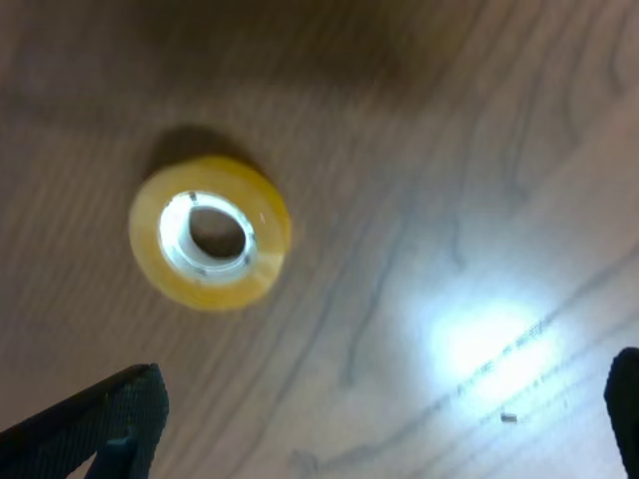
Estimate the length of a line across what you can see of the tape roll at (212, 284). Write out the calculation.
True span ≈ 5.6 cm
Edges: (129, 233), (289, 233)
Apparent span = 289 − 129 = 160 px
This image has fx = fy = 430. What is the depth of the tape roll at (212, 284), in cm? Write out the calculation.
Depth = focal length × true span ÷ apparent span = 430 × 5.6 ÷ 160 = 15.1 cm
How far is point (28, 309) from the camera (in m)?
0.18
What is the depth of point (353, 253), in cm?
17.5
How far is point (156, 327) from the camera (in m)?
0.18
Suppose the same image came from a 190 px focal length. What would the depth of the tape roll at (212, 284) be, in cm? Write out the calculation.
Depth = focal length × true span ÷ apparent span = 190 × 5.6 ÷ 160 = 6.7 cm
